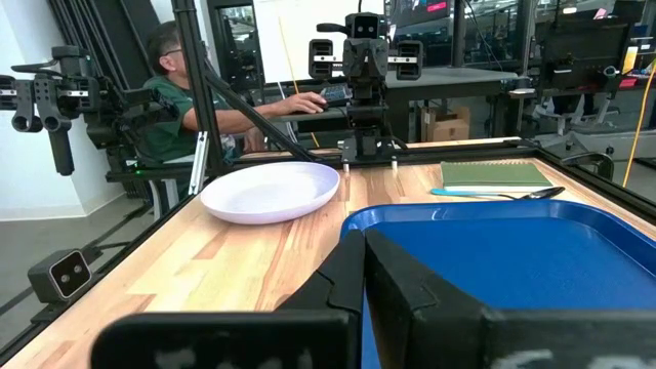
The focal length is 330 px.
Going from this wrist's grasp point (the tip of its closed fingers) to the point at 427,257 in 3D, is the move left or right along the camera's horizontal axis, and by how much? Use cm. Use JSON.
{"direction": "right", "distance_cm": 10.3}

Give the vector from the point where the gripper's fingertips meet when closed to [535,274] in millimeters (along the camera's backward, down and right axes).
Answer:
(-257, 79, 210)

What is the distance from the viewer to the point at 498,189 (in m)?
0.58

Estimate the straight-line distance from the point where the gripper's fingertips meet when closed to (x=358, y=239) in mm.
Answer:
15

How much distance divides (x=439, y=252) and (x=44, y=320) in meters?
0.45

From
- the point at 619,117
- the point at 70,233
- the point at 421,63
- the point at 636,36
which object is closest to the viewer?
the point at 421,63

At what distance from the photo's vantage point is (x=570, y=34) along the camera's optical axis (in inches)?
77.06

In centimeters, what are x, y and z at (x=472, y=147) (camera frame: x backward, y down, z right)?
(-79.3, -9.1, 32.5)

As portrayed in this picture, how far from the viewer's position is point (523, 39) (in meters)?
3.25

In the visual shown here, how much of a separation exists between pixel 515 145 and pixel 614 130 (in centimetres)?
311.7

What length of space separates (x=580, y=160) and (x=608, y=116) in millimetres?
3181

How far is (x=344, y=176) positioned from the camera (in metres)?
0.70

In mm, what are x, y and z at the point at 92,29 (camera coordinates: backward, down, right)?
(-2171, -1023, -1588)

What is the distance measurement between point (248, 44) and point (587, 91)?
2976mm

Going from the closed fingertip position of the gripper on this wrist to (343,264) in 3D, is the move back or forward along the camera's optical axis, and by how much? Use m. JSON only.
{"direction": "back", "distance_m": 0.031}

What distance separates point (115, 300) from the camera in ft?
1.25

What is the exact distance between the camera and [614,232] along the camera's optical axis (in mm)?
407

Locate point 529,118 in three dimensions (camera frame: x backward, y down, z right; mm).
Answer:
(-3211, -647, 1874)

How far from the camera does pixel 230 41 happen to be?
3.48m

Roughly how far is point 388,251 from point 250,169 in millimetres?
622

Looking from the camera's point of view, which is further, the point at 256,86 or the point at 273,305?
the point at 256,86

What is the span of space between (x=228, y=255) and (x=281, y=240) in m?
0.07

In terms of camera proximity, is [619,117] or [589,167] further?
[619,117]

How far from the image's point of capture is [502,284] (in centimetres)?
35.6

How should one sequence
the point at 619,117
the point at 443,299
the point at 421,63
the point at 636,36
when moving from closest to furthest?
1. the point at 443,299
2. the point at 421,63
3. the point at 636,36
4. the point at 619,117

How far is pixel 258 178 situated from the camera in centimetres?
67.8

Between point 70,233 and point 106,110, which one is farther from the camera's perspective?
point 70,233
